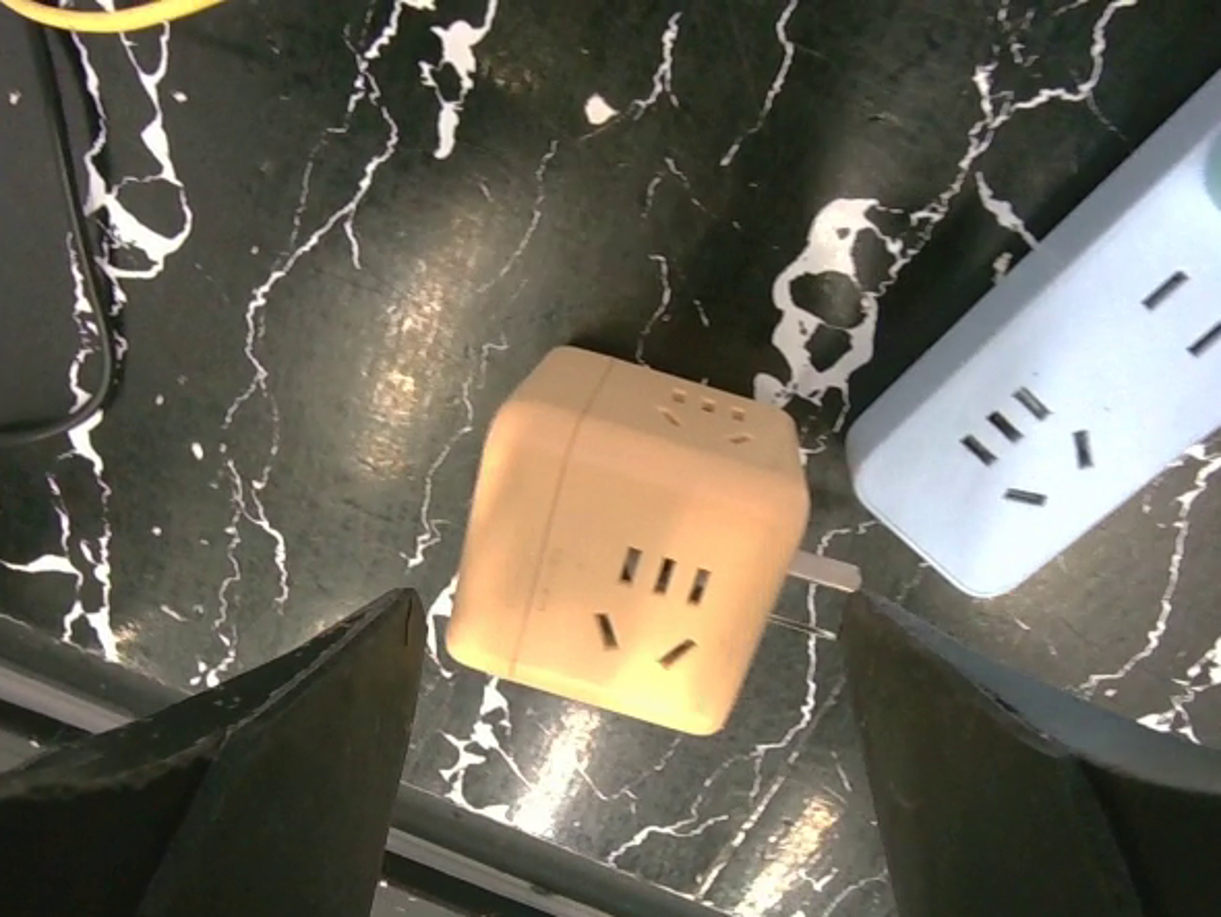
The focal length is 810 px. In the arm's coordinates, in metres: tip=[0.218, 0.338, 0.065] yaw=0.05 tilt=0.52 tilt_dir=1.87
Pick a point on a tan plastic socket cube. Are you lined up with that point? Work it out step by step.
Tan plastic socket cube: pixel (640, 506)
Where the gripper would land: (631, 611)
Gap right in the image ≈ 0.003 m
Gap up in the image ≈ 0.022 m
Image right, in the arm's axes = (cos(yaw), sin(yaw)) = (cos(0.05), sin(0.05)) = (0.999, 0.050)
Image up, in the arm's axes = (-sin(yaw), cos(yaw)) = (-0.050, 0.999)
Move = gap right × image right + gap up × image up = 0.003 × (0.999, 0.050) + 0.022 × (-0.050, 0.999) = (0.002, 0.022) m
New position = tip + move = (0.218, 0.338) + (0.002, 0.022) = (0.220, 0.360) m
Length of the move = √(0.002² + 0.022²) = 0.022 m
Lined up (within 0.02 m)? 0.022 ≥ 0.02, so no
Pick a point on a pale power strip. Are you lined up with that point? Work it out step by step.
Pale power strip: pixel (1145, 319)
Where the gripper would land: (631, 611)
Gap right in the image ≈ 0.090 m
Gap up in the image ≈ 0.050 m
Image right, in the arm's axes = (cos(yaw), sin(yaw)) = (cos(0.05), sin(0.05)) = (0.999, 0.050)
Image up, in the arm's axes = (-sin(yaw), cos(yaw)) = (-0.050, 0.999)
Move = gap right × image right + gap up × image up = 0.090 × (0.999, 0.050) + 0.050 × (-0.050, 0.999) = (0.087, 0.054) m
New position = tip + move = (0.218, 0.338) + (0.087, 0.054) = (0.305, 0.392) m
Length of the move = √(0.087² + 0.054²) = 0.102 m
Lined up (within 0.02 m)? 0.102 ≥ 0.02, so no
